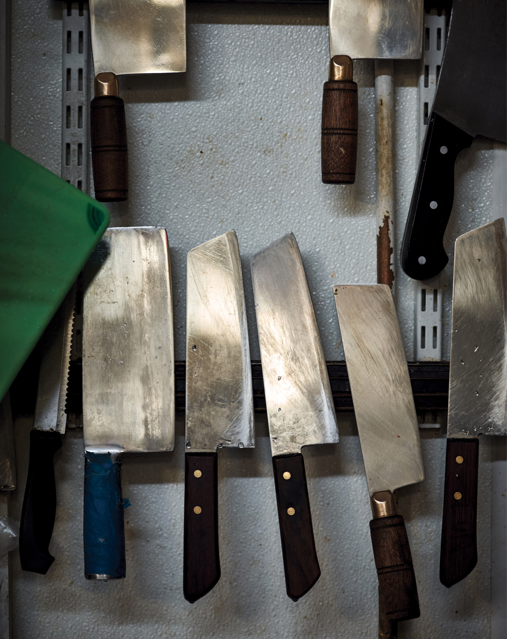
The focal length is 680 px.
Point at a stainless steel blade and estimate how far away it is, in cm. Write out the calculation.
Location: (128, 343)
Edge pixels: (126, 450), (130, 228)
Size in pixels = sqrt((130 - 126)^2 + (450 - 228)^2) = 222 px
Physical size ≈ 20.7 cm
Distance from the camera = focal length * physical size / size in pixels = 680 * 20.7 / 222 = 63.4 cm
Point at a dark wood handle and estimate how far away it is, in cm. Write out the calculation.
Location: (294, 524)
Edge pixels: (288, 455), (302, 595)
Size in pixels = sqrt((302 - 288)^2 + (595 - 455)^2) = 141 px
Physical size ≈ 12.7 cm
Distance from the camera = focal length * physical size / size in pixels = 680 * 12.7 / 141 = 61.2 cm
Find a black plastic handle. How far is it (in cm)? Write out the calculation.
Location: (433, 200)
Edge pixels: (417, 279), (447, 121)
Size in pixels = sqrt((447 - 417)^2 + (279 - 121)^2) = 161 px
Physical size ≈ 15.6 cm
Distance from the camera = focal length * physical size / size in pixels = 680 * 15.6 / 161 = 65.9 cm
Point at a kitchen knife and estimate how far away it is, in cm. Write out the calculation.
Location: (213, 397)
Edge pixels: (200, 596), (226, 233)
Size in pixels = sqrt((226 - 200)^2 + (596 - 233)^2) = 364 px
Physical size ≈ 33.7 cm
Distance from the camera = focal length * physical size / size in pixels = 680 * 33.7 / 364 = 63.0 cm
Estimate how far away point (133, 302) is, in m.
0.633
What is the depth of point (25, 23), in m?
0.666
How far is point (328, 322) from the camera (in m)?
0.677
